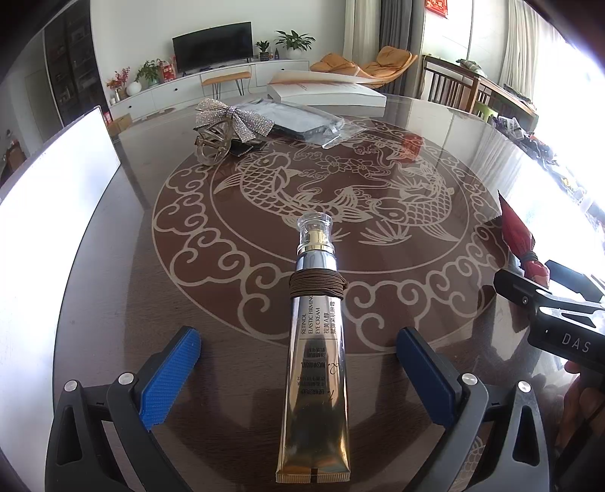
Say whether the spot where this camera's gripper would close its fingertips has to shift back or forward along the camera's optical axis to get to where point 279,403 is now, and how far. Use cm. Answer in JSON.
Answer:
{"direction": "back", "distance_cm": 3.5}

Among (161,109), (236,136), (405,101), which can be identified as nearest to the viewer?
(236,136)

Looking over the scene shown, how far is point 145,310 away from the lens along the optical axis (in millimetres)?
122

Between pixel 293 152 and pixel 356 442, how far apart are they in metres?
0.246

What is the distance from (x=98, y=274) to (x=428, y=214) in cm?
27.8

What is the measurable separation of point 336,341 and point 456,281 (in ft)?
0.349

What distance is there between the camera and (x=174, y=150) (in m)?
0.249

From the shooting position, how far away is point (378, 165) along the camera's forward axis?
0.213 metres

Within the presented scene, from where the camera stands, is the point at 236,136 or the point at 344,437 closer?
the point at 344,437

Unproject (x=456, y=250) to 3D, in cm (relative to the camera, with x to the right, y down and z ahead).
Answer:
(12.3, -0.9, 14.9)

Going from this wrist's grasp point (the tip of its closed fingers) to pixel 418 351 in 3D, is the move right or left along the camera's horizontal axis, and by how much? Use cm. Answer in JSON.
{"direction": "right", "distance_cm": 5.3}

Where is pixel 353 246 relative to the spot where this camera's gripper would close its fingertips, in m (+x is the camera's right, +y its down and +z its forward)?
(0.038, -0.045, 0.020)

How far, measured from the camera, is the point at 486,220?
0.172m

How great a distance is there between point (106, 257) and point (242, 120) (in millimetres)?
179

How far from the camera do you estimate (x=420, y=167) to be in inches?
8.53

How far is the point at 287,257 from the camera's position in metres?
0.145

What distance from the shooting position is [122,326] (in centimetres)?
11.5

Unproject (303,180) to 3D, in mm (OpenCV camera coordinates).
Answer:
(6, -71, 194)

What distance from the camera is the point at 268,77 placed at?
1977 mm

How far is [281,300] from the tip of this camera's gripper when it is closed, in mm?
16

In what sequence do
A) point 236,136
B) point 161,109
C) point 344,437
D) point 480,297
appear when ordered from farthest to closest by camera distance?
point 161,109 → point 236,136 → point 480,297 → point 344,437

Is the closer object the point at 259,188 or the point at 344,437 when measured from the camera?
the point at 344,437

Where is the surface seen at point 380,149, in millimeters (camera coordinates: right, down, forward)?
(97, -131, 235)

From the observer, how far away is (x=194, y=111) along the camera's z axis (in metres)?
0.353

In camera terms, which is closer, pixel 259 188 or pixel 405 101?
pixel 259 188

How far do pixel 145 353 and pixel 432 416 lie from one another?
0.145 m

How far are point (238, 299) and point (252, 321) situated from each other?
0.016 meters
